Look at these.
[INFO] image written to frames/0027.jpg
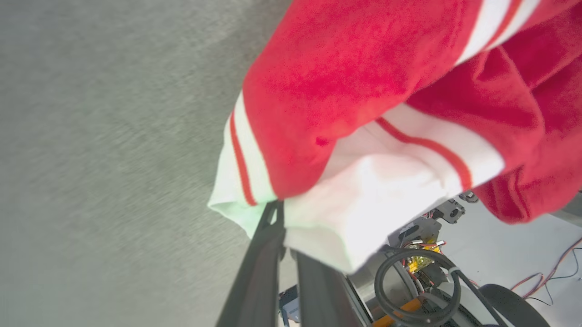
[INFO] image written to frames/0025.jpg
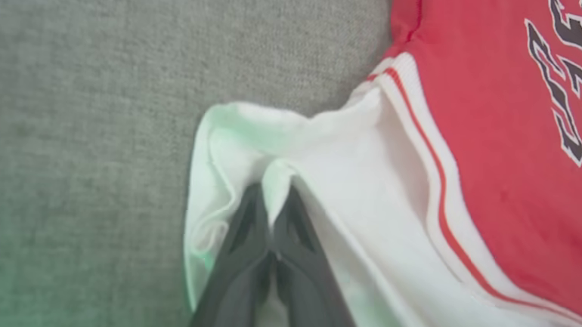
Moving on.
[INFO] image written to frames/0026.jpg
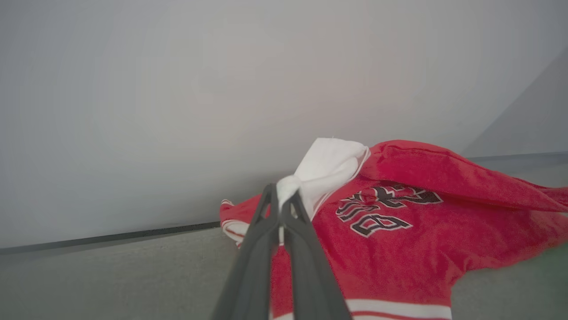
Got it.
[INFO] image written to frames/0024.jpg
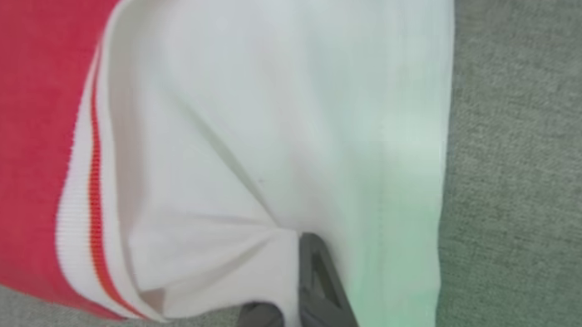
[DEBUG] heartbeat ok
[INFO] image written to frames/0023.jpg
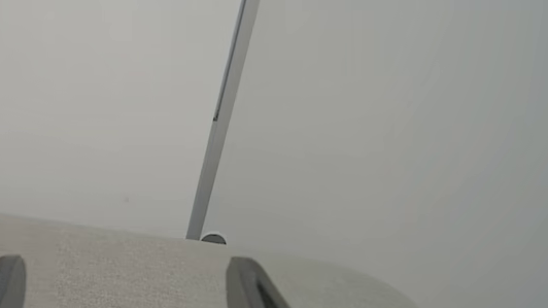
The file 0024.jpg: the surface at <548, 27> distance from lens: 10.2cm.
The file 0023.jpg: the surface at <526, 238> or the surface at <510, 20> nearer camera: The surface at <510, 20>.
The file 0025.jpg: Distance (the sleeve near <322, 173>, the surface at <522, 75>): 12.1cm.
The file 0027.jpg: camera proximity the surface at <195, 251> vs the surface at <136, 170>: The surface at <136, 170>.
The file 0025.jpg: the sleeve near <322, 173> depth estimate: 10.1cm.
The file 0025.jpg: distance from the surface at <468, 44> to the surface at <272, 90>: 9.0cm.
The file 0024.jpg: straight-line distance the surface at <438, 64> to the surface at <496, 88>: 1.7cm.
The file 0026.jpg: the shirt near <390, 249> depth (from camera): 21.4cm.
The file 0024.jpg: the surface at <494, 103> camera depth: 10.3cm.
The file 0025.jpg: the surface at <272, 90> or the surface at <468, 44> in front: The surface at <272, 90>.
